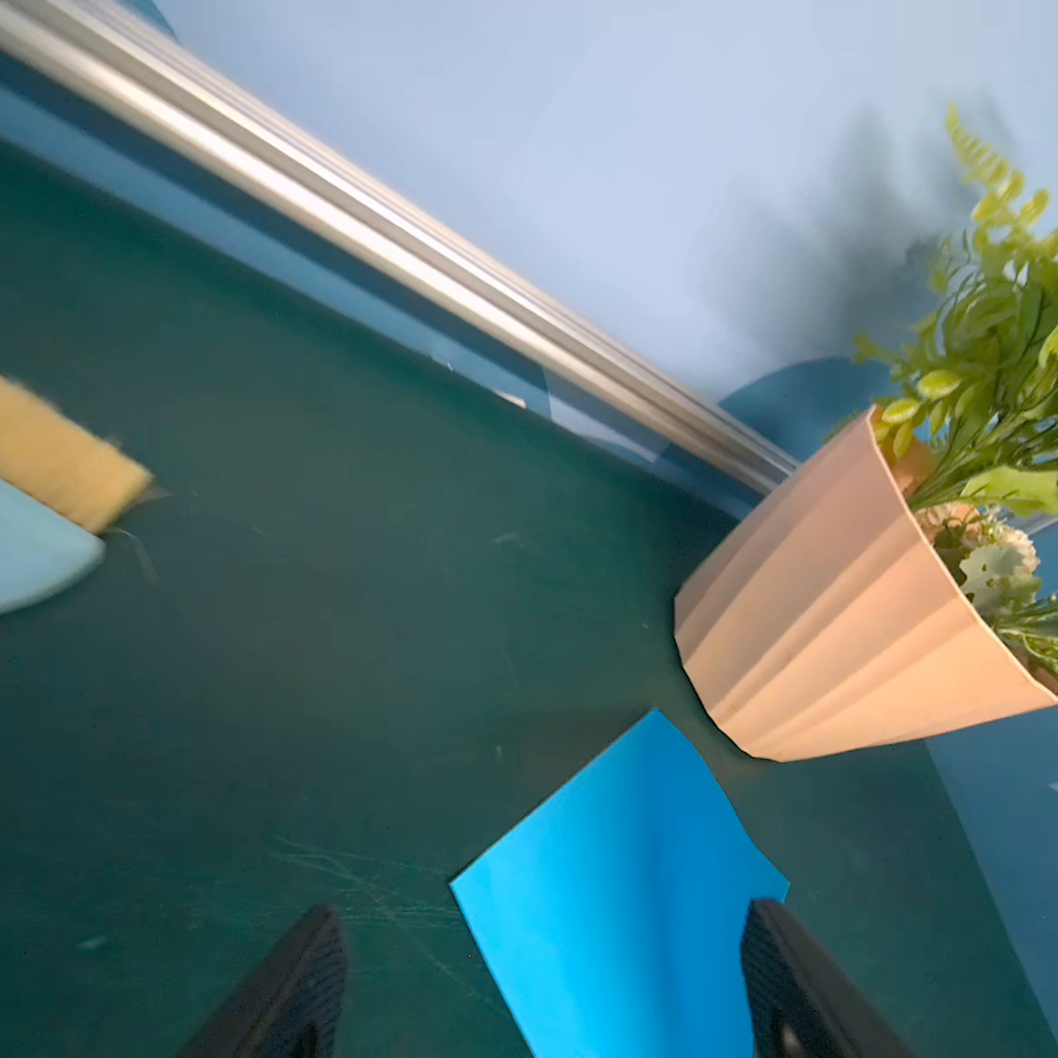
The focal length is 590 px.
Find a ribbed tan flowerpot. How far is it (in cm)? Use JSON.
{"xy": [836, 644], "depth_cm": 33.1}
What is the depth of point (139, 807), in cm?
20.1
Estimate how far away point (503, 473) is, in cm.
38.9
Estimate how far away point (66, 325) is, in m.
0.260
